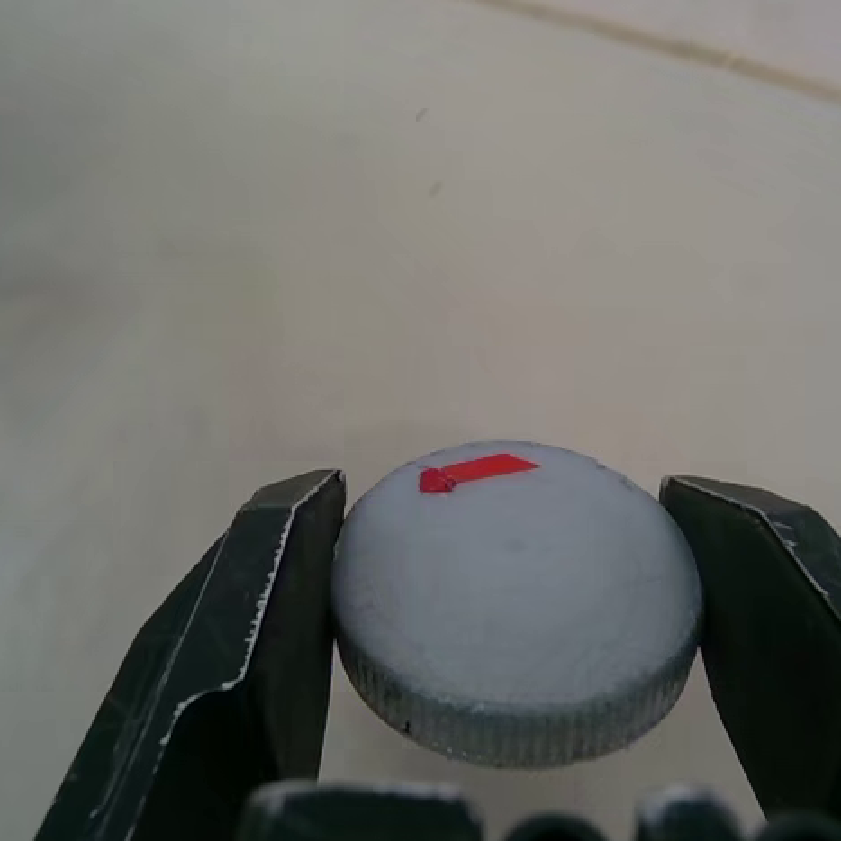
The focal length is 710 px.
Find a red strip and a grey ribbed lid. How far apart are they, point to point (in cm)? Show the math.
Red strip: pixel (445, 478), depth ≈ 9.3 cm
Grey ribbed lid: pixel (517, 611), depth ≈ 7.6 cm
Offset across the image ≈ 1.5 cm
Depth offset = 9.3 - 7.6 = 1.7 cm
Distance = sqrt(offset across the image^2 + depth offset^2) = sqrt(1.5^2 + 1.7^2) = 2.3 cm
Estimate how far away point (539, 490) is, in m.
0.090
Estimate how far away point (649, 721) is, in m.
0.073
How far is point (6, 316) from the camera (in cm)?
13.9
